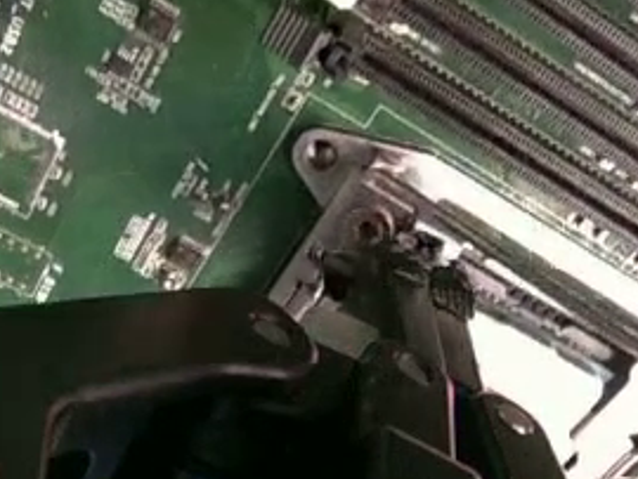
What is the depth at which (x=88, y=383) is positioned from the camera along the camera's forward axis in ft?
0.292

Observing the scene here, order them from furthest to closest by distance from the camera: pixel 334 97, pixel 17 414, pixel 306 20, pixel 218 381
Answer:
pixel 334 97 → pixel 306 20 → pixel 218 381 → pixel 17 414

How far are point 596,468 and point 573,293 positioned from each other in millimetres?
38

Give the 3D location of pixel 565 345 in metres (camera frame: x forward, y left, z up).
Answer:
(0.166, -0.044, -0.019)

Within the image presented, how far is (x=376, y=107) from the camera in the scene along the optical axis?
0.153 m

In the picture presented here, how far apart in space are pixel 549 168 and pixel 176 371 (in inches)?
3.11

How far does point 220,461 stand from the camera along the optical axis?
10.6cm

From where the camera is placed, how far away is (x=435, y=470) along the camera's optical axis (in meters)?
0.096

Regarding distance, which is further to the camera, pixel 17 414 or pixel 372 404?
pixel 372 404

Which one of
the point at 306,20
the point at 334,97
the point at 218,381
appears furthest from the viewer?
the point at 334,97

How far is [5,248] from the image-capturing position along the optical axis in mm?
170

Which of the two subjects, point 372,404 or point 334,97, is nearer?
point 372,404

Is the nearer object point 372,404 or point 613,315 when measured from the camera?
point 372,404

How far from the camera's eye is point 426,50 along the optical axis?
144 millimetres

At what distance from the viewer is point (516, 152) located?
150 mm

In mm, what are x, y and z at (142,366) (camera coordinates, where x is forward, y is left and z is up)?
(95, 18, -13)

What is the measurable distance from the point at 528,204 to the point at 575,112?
0.018 meters

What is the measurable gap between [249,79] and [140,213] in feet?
0.103

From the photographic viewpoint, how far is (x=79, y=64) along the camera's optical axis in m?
0.154

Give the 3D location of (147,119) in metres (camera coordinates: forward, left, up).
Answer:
(0.157, 0.028, 0.019)

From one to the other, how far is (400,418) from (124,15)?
0.080m

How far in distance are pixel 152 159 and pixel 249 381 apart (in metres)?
0.066

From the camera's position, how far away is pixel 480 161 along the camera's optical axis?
0.156m
